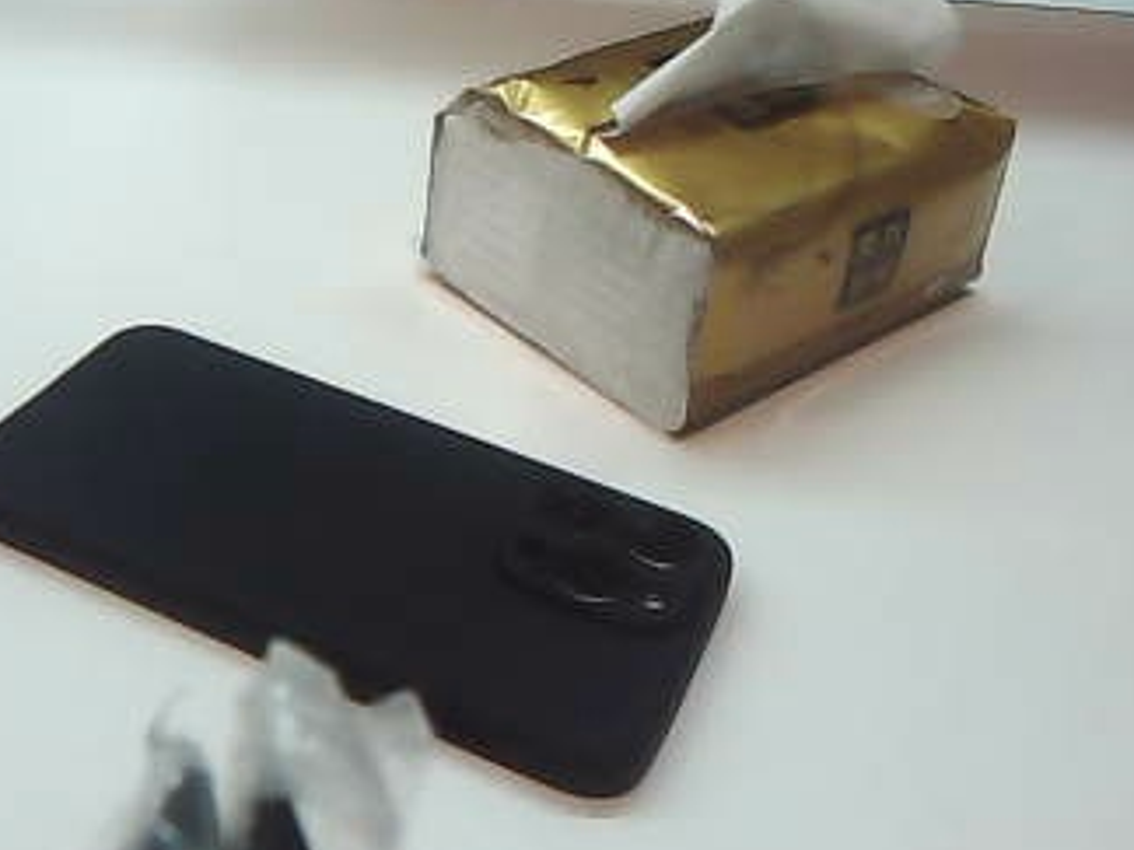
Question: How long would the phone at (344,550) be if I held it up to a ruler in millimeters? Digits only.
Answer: 162

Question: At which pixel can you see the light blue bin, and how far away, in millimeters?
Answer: not in this picture

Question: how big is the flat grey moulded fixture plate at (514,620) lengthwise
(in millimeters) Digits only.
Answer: not in frame

